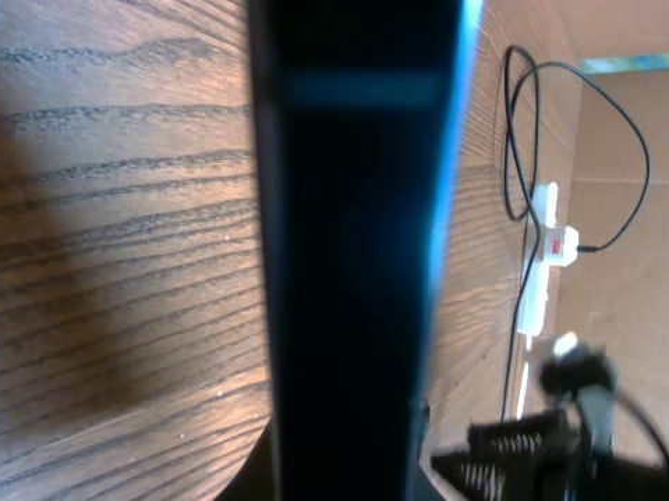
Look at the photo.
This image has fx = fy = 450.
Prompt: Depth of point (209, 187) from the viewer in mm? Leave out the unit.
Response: 154

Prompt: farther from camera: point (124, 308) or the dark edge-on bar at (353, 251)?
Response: point (124, 308)

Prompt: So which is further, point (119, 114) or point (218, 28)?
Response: point (218, 28)

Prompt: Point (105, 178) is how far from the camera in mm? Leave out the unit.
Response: 124

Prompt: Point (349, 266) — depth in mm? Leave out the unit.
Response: 48

